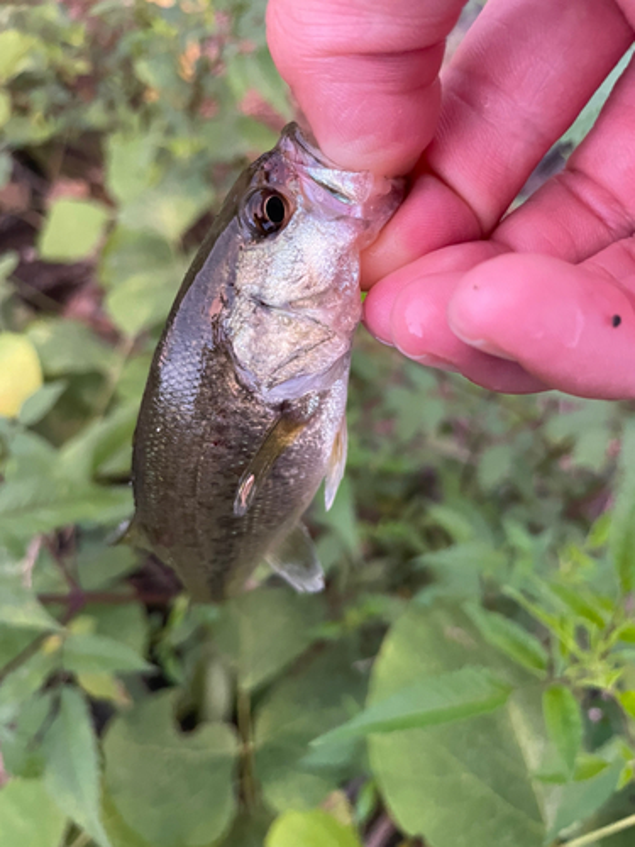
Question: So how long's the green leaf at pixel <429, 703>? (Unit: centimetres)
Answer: 5.0 cm.

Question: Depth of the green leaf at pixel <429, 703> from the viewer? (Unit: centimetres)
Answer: 17.0 cm.

